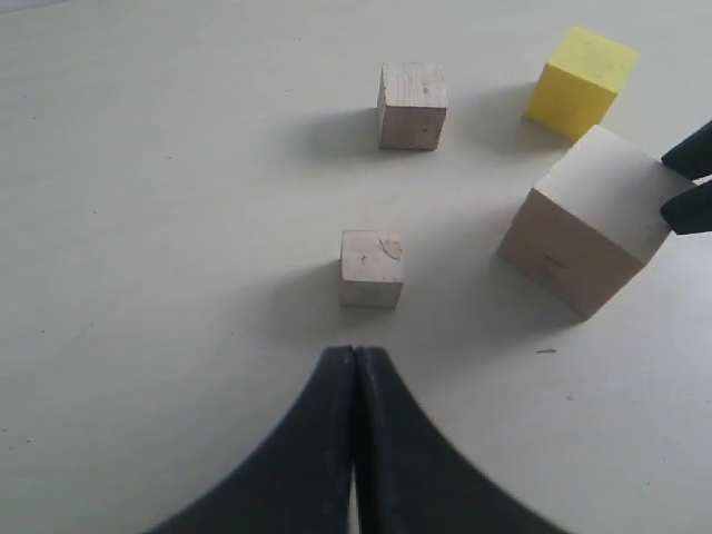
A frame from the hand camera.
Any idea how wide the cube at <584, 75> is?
0.059 m

